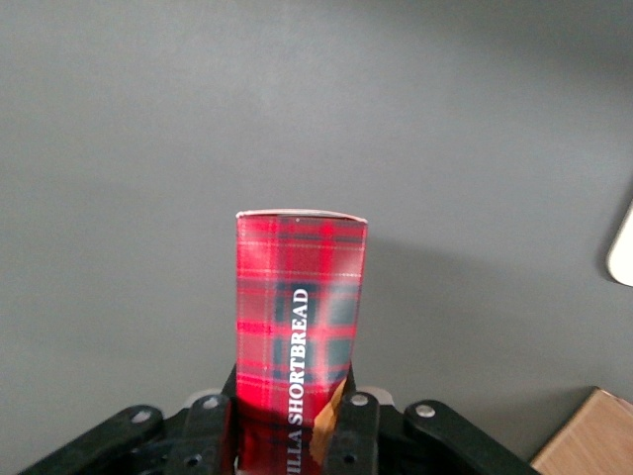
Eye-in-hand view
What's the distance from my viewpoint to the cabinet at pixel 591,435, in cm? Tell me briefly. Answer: Approximately 52.1 cm.
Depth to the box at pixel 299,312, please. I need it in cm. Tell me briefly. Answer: Somewhere near 12.1 cm.
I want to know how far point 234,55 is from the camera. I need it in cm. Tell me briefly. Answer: Close to 46.3 cm.
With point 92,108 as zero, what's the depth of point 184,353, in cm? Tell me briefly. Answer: By about 8.6 cm.
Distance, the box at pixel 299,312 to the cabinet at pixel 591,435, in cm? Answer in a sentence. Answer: I'd say 60.1 cm.
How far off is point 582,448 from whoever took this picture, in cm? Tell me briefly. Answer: Approximately 52.6 cm.
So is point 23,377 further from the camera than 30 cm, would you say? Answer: Yep
